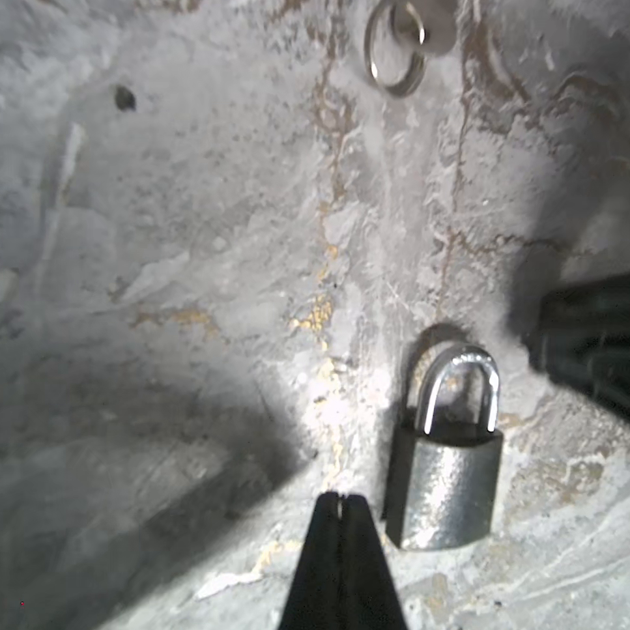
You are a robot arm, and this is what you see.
After rotating the image 180 degrees, would the grey padlock be shown lower than the small silver key near (425, 9)?
No
If the camera wanted to lean toward the grey padlock, which way would it lean, right or left?
Right
